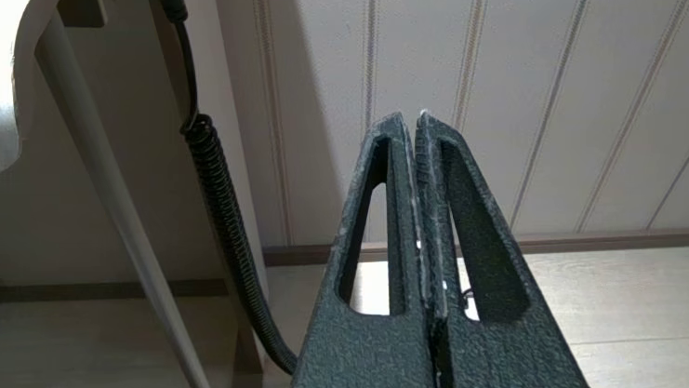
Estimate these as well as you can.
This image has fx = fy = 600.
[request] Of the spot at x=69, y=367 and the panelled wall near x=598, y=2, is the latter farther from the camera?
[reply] no
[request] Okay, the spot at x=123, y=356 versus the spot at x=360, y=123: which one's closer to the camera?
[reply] the spot at x=360, y=123
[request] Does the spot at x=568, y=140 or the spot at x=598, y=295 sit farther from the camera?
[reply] the spot at x=598, y=295
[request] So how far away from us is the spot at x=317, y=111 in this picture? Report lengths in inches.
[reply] about 36.0 inches
